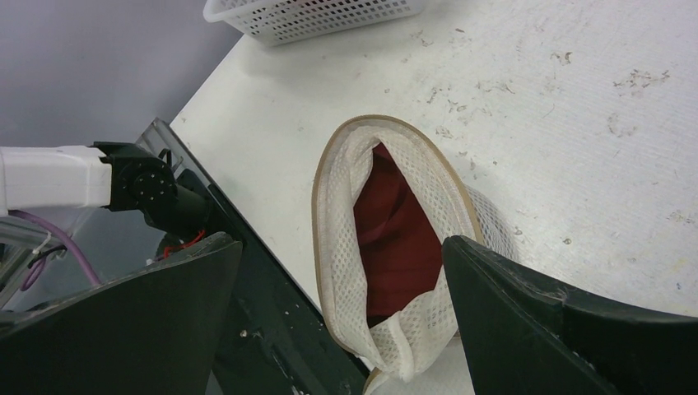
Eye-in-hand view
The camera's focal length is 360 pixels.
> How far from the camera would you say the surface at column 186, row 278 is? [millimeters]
103
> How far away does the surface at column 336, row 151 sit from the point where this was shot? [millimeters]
300
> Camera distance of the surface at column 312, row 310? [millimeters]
374
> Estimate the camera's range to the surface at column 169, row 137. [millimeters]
636
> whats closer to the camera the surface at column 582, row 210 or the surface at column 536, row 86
surface at column 582, row 210
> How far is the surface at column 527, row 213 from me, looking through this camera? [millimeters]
308
